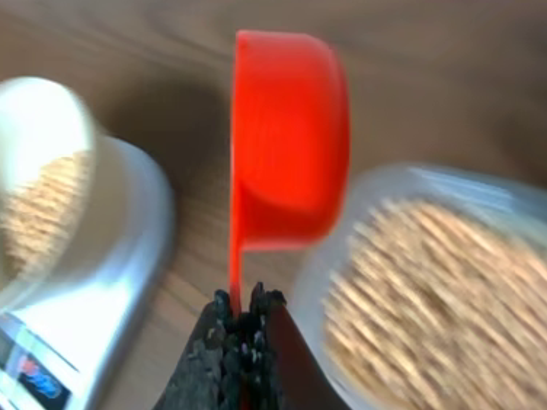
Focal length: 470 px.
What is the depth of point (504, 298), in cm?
20.0
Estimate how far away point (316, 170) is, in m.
0.107
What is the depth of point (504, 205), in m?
0.198
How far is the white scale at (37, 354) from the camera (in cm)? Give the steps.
True span ≈ 20.3 cm
Edge pixels: (1, 406), (169, 194)
Apparent span = √((169 - 1)² + (406 - 194)²) = 270 px
Depth = focal length × true span / apparent span = 470 × 20.3 / 270 = 35.3 cm
